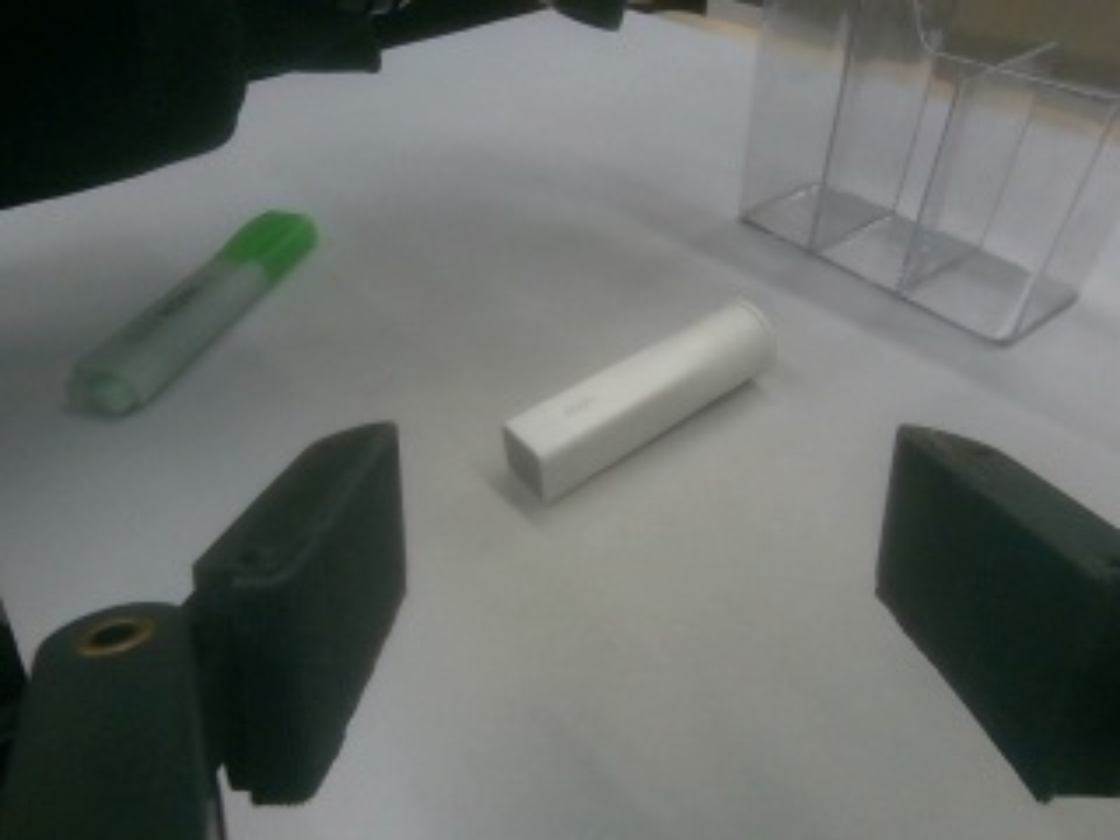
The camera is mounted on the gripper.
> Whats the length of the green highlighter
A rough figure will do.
117 millimeters.
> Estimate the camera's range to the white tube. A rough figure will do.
216 millimeters.
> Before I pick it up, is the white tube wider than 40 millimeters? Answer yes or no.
No.
